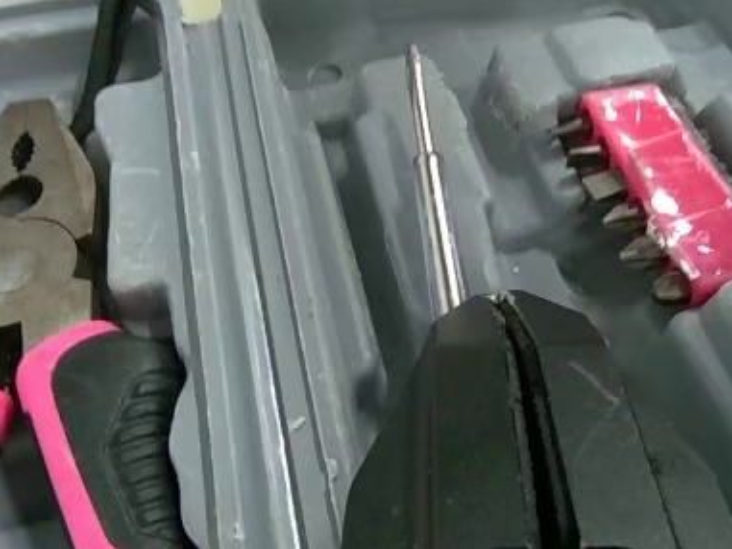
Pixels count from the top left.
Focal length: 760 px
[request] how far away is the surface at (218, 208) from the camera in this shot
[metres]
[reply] 0.128 metres
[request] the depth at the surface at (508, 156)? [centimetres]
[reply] 13.9 centimetres
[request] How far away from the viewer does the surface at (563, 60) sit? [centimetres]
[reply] 14.3 centimetres
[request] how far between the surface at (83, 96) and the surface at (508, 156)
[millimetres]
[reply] 86 millimetres
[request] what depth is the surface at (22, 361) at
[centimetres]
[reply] 11.3 centimetres
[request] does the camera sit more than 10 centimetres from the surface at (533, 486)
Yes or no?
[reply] no
